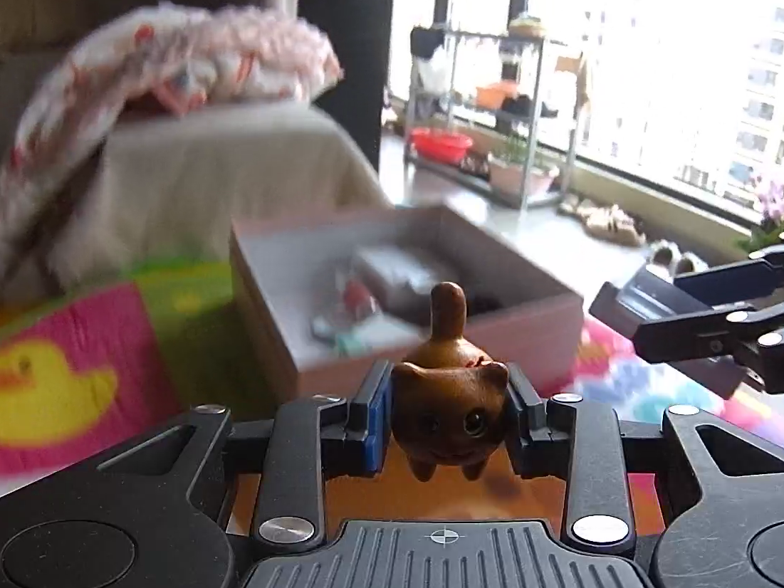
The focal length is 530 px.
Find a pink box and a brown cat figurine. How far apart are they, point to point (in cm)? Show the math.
Pink box: pixel (270, 317), depth ≈ 29.0 cm
Brown cat figurine: pixel (449, 403), depth ≈ 11.9 cm
Offset in the image plane ≈ 9.9 cm
Depth offset = 29.0 - 11.9 = 17.1 cm
Straight-line distance = sqrt(offset in the image plane^2 + depth offset^2) = sqrt(9.9^2 + 17.1^2) = 19.8 cm
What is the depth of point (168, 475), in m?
0.067
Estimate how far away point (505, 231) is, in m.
2.153
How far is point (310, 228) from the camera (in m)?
0.438
